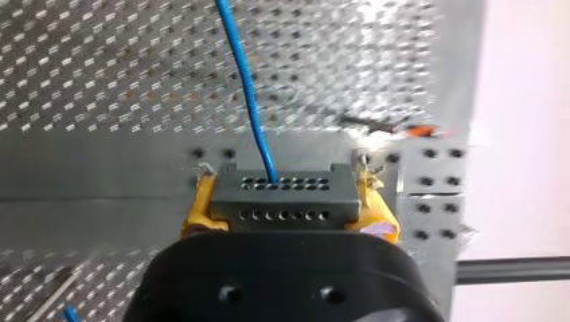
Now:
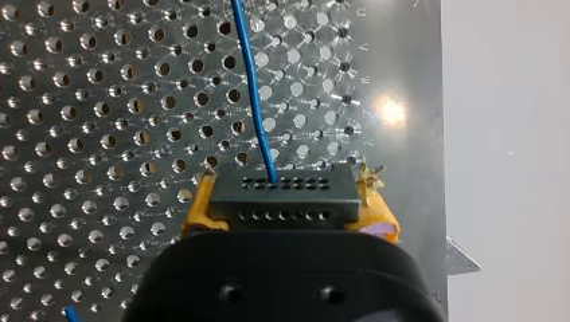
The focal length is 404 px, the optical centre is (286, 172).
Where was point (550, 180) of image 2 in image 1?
[533, 101]
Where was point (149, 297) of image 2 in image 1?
on the gripper
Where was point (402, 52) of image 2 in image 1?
out of view
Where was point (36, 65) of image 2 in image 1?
out of view
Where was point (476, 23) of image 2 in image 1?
out of view
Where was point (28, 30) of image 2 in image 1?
out of view
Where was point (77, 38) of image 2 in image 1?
out of view
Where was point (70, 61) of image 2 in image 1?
out of view
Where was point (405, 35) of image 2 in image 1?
out of view
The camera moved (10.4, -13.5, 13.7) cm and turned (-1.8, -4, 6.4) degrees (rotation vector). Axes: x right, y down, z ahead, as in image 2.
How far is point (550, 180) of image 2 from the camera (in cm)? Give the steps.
In image 1: (533, 101)
Lens distortion: small
Without the rotation = (533, 101) rotated by (1.8, 4, -6.4) degrees = (565, 54)
Shift in y = 54 - 180 = -126 px
Pixels from centre = 54 - 172 = -118 px
Depth = (focal length · move down - pixels from centre · move ahead) / shift = (404 · (-13.5) - (-118) · 13.7) / (-126) = (-5454 - (-1616.6)) / (-126) = -3837.4 / (-126) = 30.5 cm
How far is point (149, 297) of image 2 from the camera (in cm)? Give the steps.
In image 1: it moves with the camera, so can't triangulate
Depth by eye ≈ 7.5 cm
